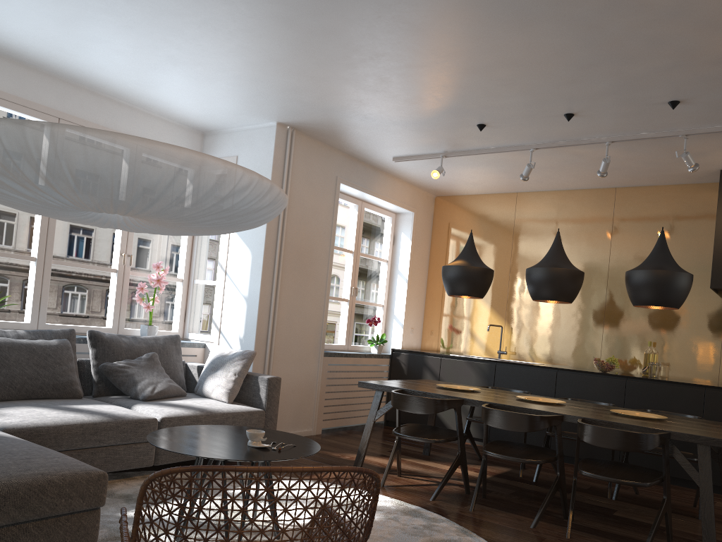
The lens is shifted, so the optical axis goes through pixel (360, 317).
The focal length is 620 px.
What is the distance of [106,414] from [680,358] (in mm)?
5139

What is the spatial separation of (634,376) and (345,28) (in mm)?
3953

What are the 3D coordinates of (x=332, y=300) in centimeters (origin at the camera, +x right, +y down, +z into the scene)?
(-237, -141, 5183)

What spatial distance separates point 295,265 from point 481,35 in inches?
110

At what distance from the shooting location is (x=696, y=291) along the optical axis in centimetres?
597

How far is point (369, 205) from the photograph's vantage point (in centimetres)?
698

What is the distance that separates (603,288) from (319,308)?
296 centimetres

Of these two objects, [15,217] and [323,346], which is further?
[15,217]

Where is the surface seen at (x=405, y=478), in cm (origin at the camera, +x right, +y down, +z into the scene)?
(33, 120, 465)

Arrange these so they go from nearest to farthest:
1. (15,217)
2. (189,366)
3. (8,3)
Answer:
(8,3) → (189,366) → (15,217)

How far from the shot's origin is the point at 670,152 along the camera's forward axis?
5201mm

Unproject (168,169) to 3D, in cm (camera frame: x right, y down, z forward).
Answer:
(-66, -51, 213)

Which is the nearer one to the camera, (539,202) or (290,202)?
(290,202)

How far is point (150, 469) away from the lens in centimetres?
421

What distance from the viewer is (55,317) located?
4885 centimetres

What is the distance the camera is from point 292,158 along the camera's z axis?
5.53 m

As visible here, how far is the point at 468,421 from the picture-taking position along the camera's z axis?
5.48 meters

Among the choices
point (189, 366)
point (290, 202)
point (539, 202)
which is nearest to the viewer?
point (189, 366)

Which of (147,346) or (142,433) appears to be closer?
(142,433)

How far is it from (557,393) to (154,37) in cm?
453

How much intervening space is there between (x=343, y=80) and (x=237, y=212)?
2.23 m

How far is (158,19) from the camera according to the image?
12.1 feet

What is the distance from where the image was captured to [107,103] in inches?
202
